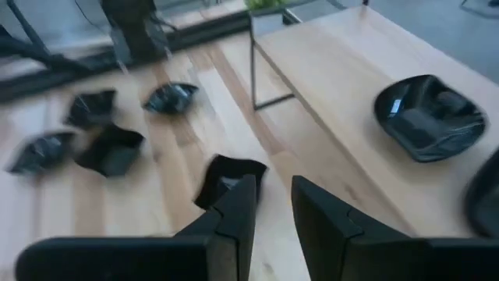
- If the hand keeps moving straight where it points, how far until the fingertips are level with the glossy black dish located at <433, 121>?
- about 0.116 meters
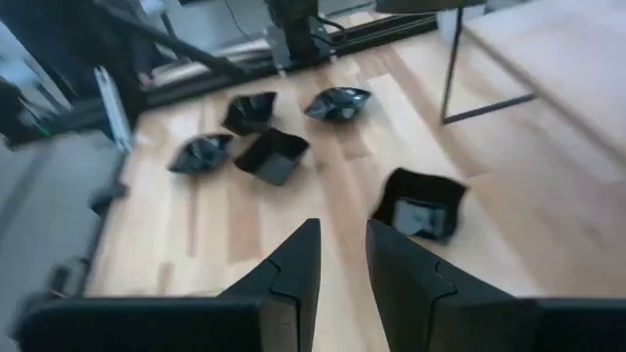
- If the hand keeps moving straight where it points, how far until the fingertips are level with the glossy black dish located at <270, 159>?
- about 0.357 meters
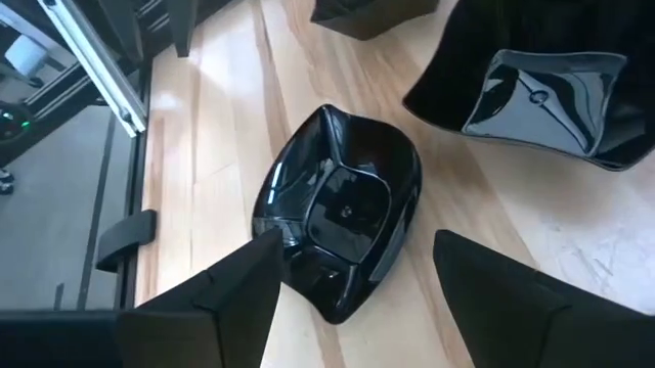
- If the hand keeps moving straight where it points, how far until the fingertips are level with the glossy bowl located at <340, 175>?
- about 0.055 meters
